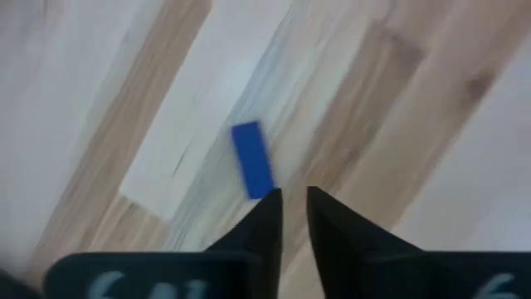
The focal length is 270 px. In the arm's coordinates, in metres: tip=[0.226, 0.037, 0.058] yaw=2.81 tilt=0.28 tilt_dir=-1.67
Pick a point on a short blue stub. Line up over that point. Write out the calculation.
Short blue stub: pixel (252, 159)
Going straight down, the gripper lands at: (291, 173)
Error right in the image ~ -0.025 m
Error up in the image ~ 0.009 m
Image right, in the arm's axes = (cos(yaw), sin(yaw)) = (cos(2.81), sin(2.81)) = (-0.946, 0.326)
Image up, in the arm's axes = (-sin(yaw), cos(yaw)) = (-0.326, -0.946)
Move = error right * image right + error up * image up = -0.025 * (-0.946, 0.326) + 0.009 * (-0.326, -0.946) = (0.021, -0.017) m
Target = tip + move = (0.226, 0.037) + (0.021, -0.017) = (0.247, 0.020) m
Length of the move = sqrt(0.021**2 + (-0.017)**2) = 0.027 m
Lined up to begin with (within 0.02 m)? 0.027 >= 0.02, so no
